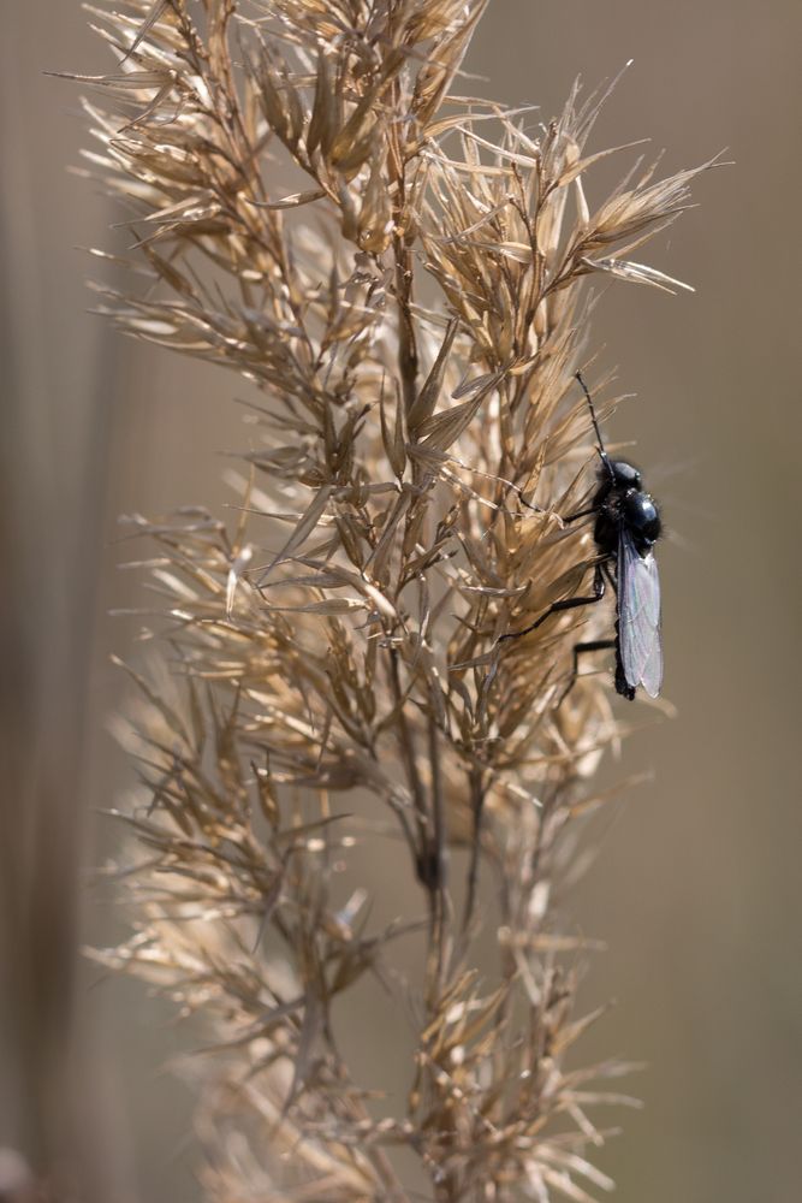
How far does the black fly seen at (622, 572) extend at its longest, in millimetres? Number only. 14
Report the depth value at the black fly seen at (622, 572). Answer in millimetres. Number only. 80
